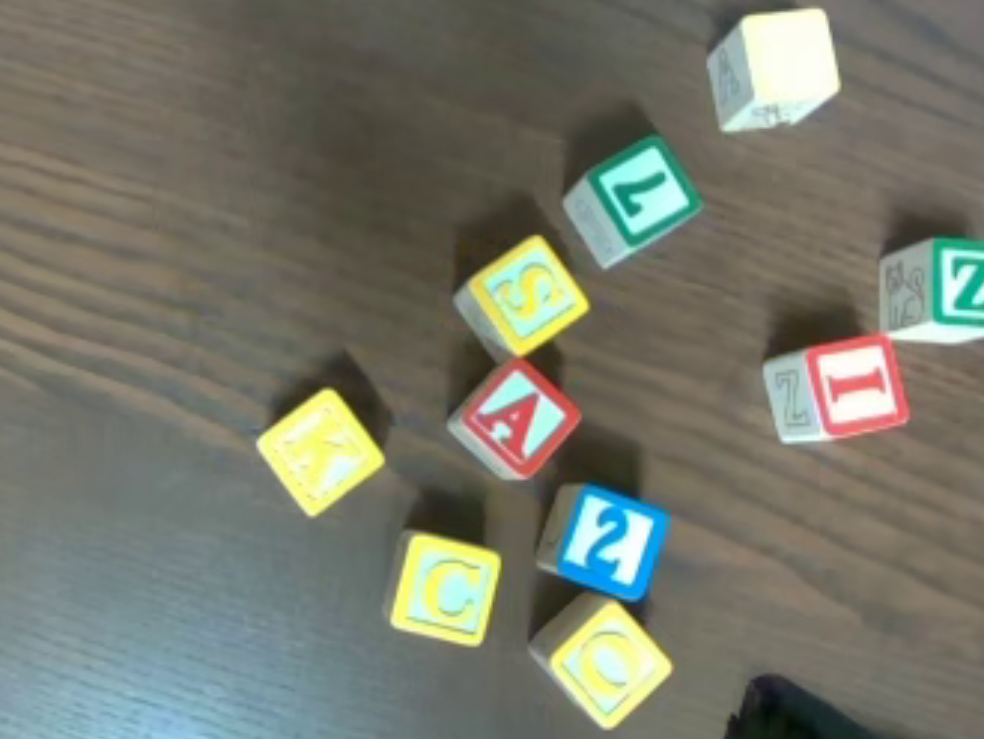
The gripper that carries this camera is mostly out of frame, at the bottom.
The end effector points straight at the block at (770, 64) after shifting 14 centimeters right and 3 centimeters up.
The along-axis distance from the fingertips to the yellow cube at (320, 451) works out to 19 centimeters.
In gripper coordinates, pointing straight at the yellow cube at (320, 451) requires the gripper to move down.
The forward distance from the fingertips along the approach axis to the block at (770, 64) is 27 centimeters.
